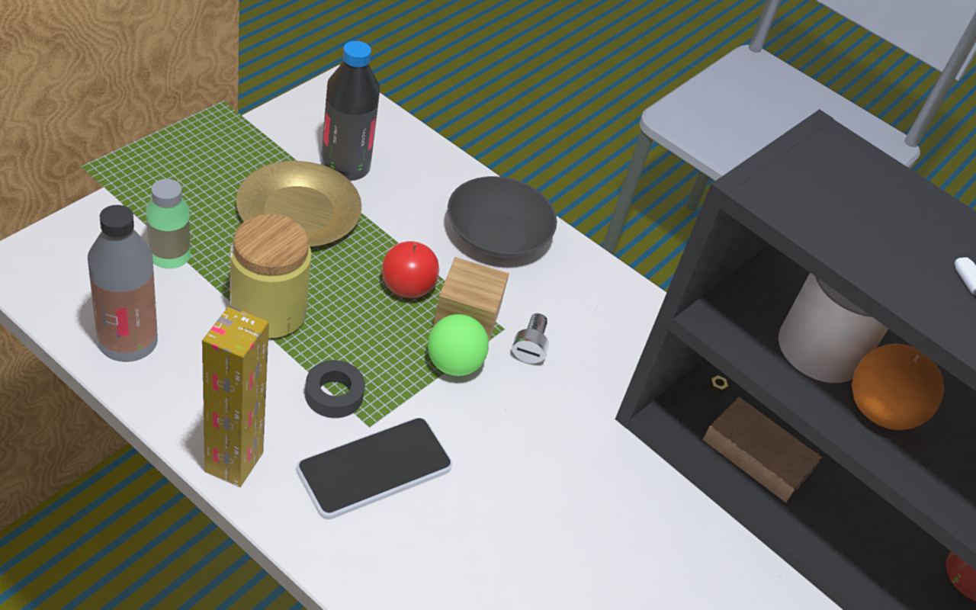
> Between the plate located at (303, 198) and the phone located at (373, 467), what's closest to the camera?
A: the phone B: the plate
A
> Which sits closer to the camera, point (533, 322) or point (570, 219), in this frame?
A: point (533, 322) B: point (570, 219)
A
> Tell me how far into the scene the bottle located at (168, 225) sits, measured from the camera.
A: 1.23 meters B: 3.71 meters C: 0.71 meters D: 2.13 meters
A
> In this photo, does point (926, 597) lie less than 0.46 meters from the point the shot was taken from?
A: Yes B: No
B
